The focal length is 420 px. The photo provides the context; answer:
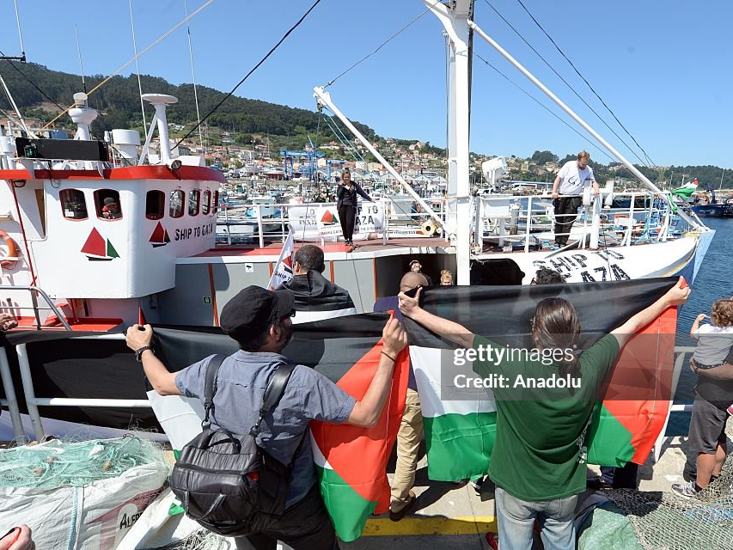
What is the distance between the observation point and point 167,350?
9.41 ft

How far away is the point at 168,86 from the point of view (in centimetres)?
7691

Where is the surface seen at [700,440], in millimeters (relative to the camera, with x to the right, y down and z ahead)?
(2631, 1305, 3368)

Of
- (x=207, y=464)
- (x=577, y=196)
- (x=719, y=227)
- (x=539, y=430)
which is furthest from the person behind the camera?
(x=719, y=227)

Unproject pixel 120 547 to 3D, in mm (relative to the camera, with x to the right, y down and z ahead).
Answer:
(-1639, 1817, 2733)

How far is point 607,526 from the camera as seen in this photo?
2751 millimetres

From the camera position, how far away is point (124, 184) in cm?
667

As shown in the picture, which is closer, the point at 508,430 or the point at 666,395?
the point at 508,430

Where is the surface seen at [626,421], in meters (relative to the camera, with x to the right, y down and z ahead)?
(1.76, 0.99, 2.88)

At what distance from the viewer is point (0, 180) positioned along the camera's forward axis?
7078 millimetres

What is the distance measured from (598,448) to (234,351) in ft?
8.51

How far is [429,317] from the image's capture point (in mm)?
2582

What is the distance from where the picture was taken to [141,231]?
690 centimetres

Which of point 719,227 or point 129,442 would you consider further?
point 719,227

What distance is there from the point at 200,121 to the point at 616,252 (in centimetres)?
898

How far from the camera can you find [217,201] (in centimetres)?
948

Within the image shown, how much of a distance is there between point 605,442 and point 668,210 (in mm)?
10206

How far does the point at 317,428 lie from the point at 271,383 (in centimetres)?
62

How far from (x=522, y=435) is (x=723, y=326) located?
7.56ft

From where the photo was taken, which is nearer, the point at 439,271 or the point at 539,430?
the point at 539,430

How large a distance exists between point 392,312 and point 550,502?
1.26 metres

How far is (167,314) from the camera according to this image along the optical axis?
822 centimetres

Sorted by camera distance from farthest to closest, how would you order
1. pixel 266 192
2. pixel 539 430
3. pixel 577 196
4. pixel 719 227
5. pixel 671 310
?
pixel 719 227 → pixel 266 192 → pixel 577 196 → pixel 671 310 → pixel 539 430
